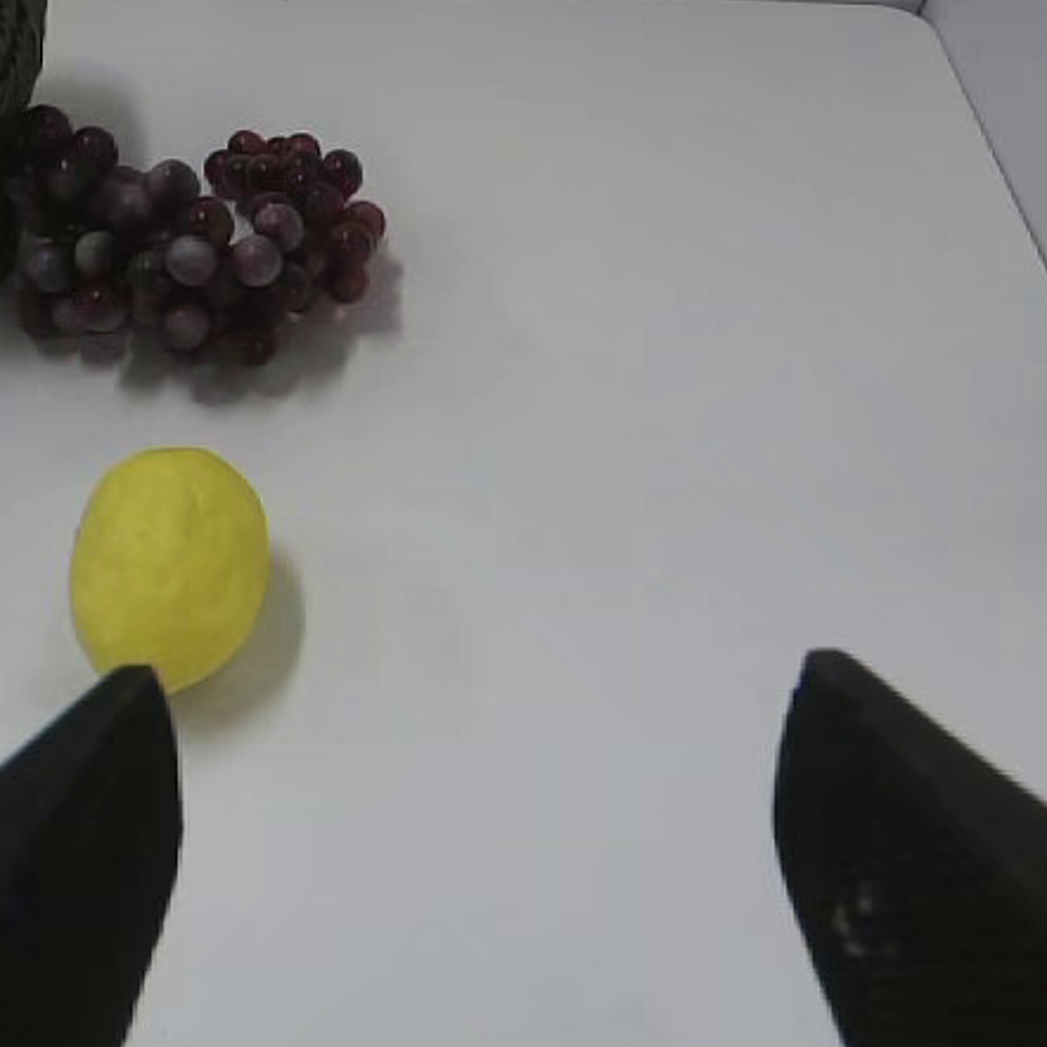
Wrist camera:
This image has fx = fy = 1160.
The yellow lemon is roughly 57 mm across.
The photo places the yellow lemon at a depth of 332 mm.
